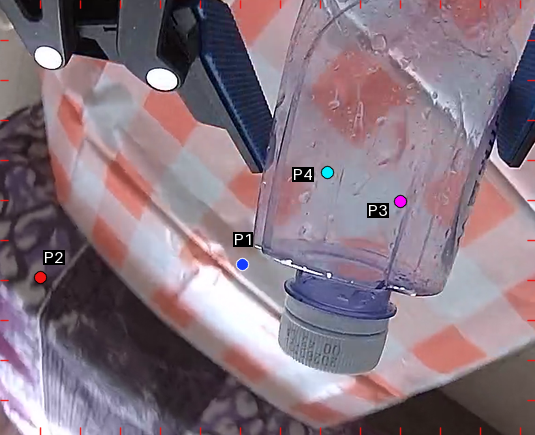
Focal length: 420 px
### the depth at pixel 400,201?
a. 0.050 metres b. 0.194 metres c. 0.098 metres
c

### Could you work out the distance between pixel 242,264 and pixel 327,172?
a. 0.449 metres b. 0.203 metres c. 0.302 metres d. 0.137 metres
c

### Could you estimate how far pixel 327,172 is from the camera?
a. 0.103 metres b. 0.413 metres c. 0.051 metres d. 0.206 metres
a

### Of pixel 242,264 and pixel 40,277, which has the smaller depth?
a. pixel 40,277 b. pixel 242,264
b

